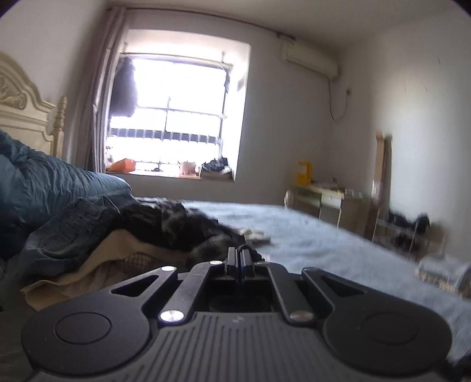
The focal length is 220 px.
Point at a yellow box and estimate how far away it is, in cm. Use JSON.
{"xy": [305, 172], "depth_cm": 232.5}
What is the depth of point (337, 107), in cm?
243.2
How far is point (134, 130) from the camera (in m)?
2.42
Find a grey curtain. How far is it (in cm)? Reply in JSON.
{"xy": [102, 88], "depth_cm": 172.0}
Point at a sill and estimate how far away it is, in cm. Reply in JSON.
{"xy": [177, 174], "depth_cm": 235.3}
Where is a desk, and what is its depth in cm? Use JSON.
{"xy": [324, 200], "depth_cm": 201.7}
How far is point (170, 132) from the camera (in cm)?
266.0
